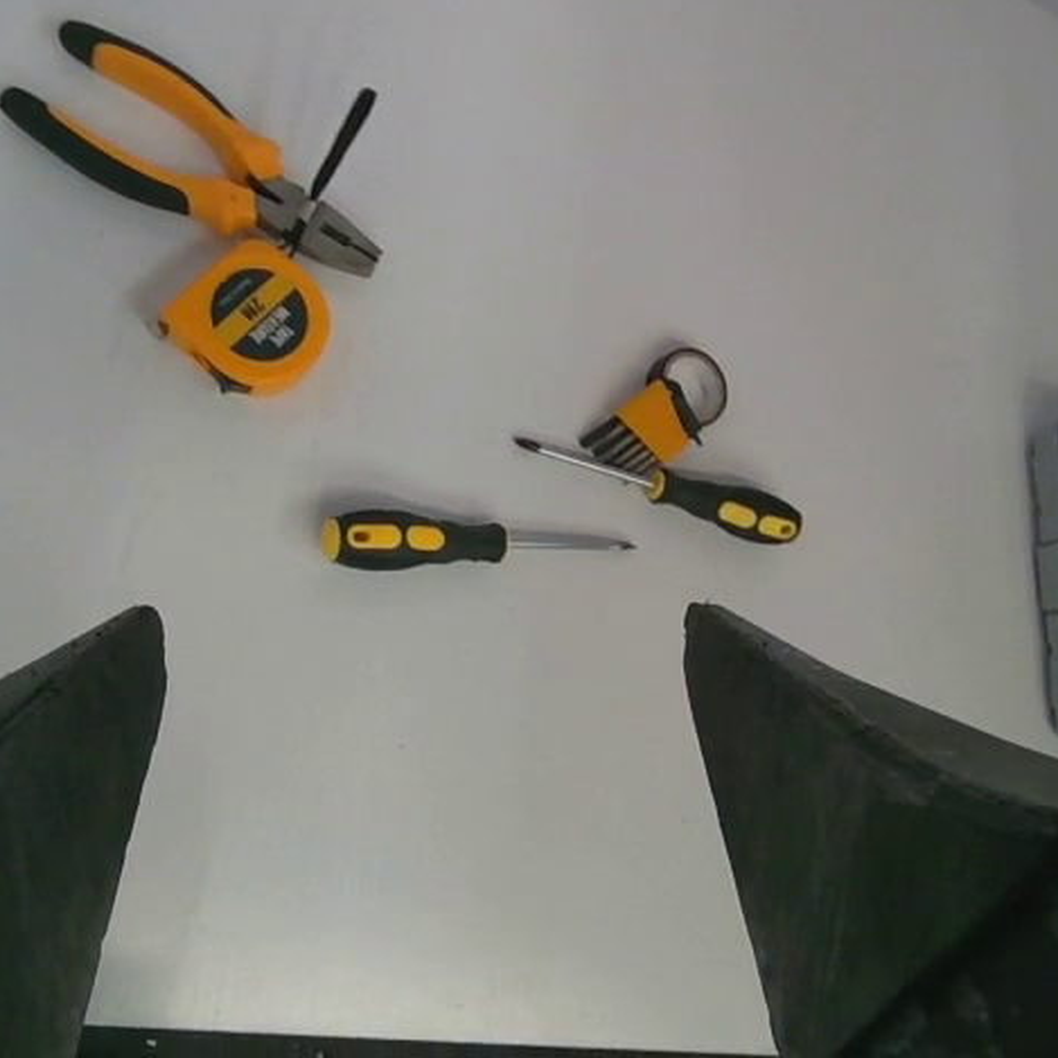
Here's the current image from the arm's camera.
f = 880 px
Of the orange-handled pliers and the yellow-and-black screwdriver at (752,515), nearest the camera position is the orange-handled pliers.
From where the picture was taken, the tape measure at (251,319) is about 14.2 inches away.
The real width of the tape measure at (251,319) is roughly 2.2 inches.
